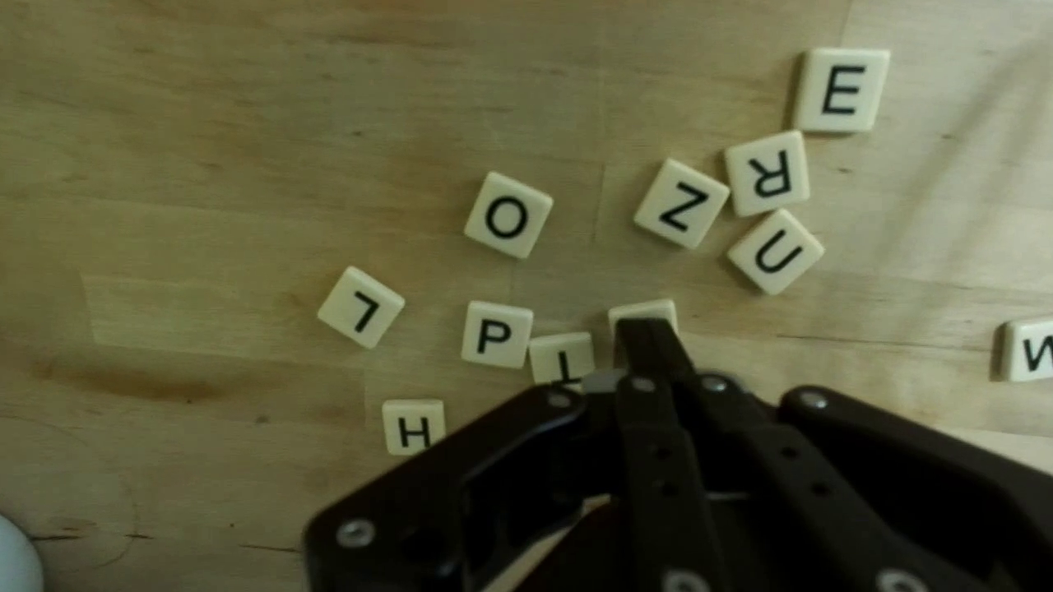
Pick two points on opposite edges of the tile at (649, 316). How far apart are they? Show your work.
Actual size ≈ 1.9 cm
Opposite edges: (608, 318), (676, 315)
Size in the image = sqrt((676 - 608)^2 + (318 - 315)^2) = 68 px
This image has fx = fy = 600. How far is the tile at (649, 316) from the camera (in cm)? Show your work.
Depth = focal length * actual size / size in the image = 600 * 1.9 / 68 = 16.8 cm
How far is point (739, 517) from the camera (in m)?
0.091
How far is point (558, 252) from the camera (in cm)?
16.7
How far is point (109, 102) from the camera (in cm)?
15.4
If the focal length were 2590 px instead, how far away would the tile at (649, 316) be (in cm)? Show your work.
Depth = focal length * actual size / size in the image = 2590 * 1.9 / 68 = 72.4 cm
